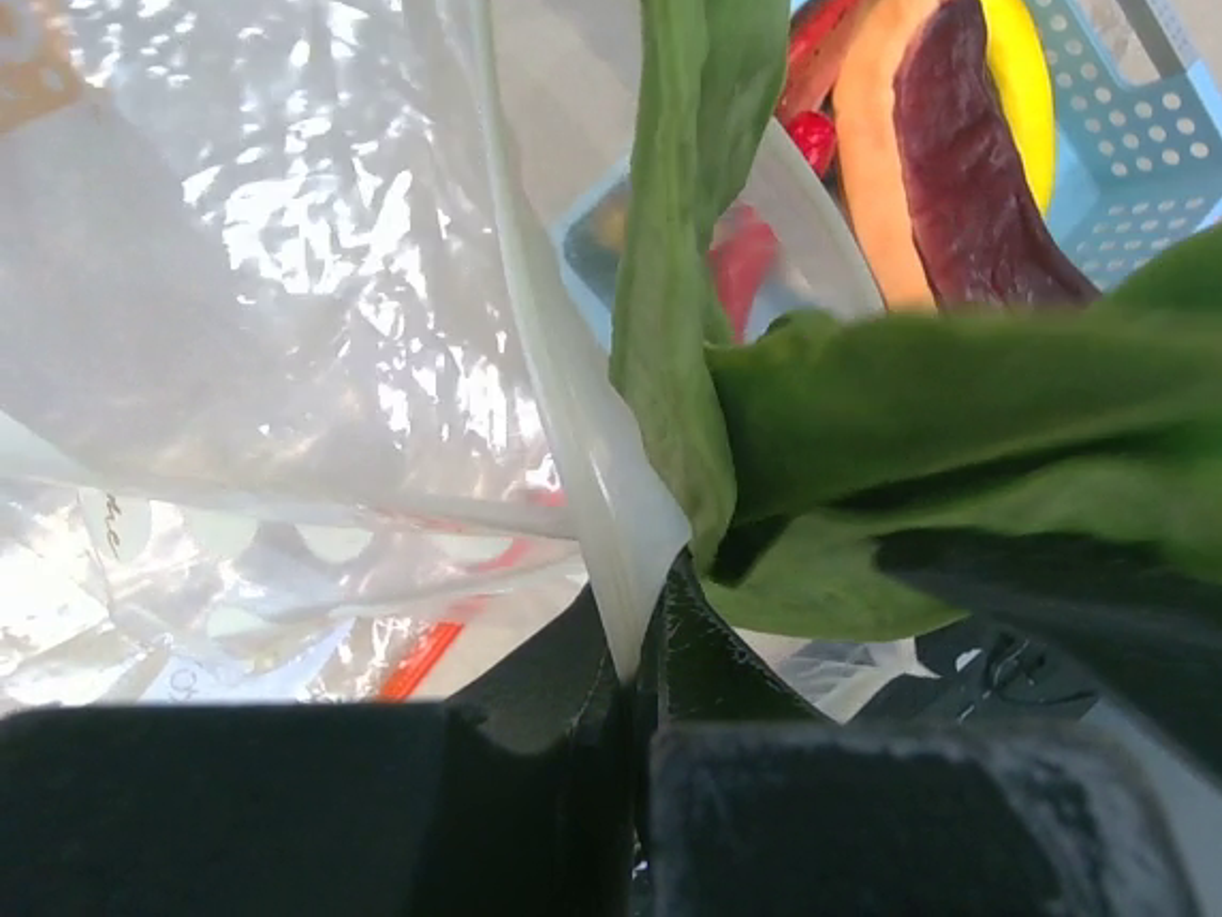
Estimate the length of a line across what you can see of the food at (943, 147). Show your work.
Actual span ≈ 7.9 cm
Opposite edges: (841, 188), (1004, 123)
Apparent span = √((1004 − 841)² + (188 − 123)²) = 175 px
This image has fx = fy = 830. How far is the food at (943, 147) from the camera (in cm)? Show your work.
Depth = focal length × actual span ÷ apparent span = 830 × 7.9 ÷ 175 = 37.5 cm
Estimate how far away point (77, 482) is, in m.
0.31
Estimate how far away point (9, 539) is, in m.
0.30
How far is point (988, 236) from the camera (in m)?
0.36
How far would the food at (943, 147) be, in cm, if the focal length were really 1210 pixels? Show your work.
Depth = focal length × actual span ÷ apparent span = 1210 × 7.9 ÷ 175 = 54.6 cm
